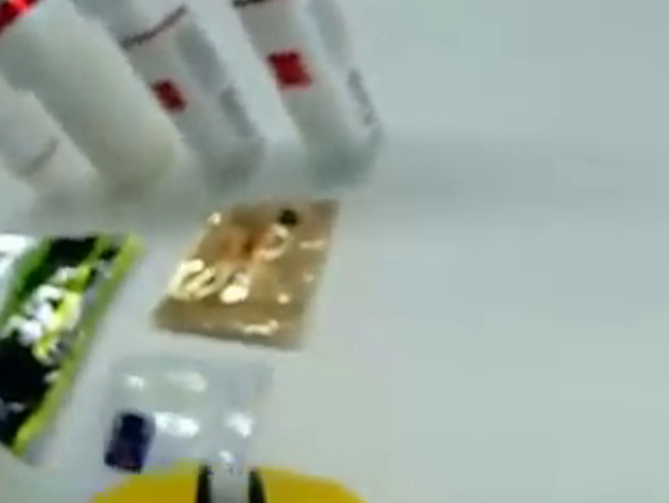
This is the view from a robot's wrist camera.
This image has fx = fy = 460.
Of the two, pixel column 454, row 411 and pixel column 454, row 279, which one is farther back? Pixel column 454, row 279 is the farther one.
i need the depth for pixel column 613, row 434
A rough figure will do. The depth is 10 cm.
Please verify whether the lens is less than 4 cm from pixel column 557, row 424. No.
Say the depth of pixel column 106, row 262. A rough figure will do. I'd say 20 cm.
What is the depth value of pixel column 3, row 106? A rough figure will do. Roughly 22 cm from the viewpoint.
